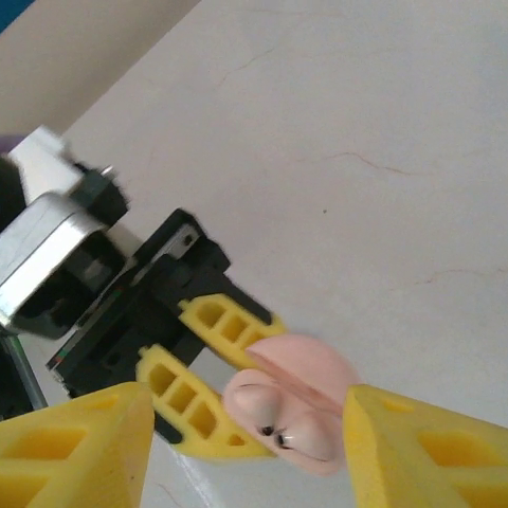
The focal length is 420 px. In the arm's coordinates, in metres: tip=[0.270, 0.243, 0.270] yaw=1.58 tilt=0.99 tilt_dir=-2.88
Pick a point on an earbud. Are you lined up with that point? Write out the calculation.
Earbud: at (257, 401)
Going straight down, the gripper lands at: (305, 425)
Error right in the image ≈ -0.015 m
Error up in the image ≈ 0.007 m
Image right, in the arm's axes = (cos(yaw), sin(yaw)) = (cos(1.58), sin(1.58)) = (-0.009, 1.000)
Image up, in the arm's axes = (-sin(yaw), cos(yaw)) = (-1.000, -0.009)
Move = error right × image right + error up × image up = -0.015 × (-0.009, 1.000) + 0.007 × (-1.000, -0.009) = (-0.007, -0.015) m
New position = tip + move = (0.270, 0.243) + (-0.007, -0.015) = (0.263, 0.228) m
Distance to move = √((-0.007)² + (-0.015)²) = 0.017 m
Lined up (within 0.02 m)? 0.017 < 0.02, so yes
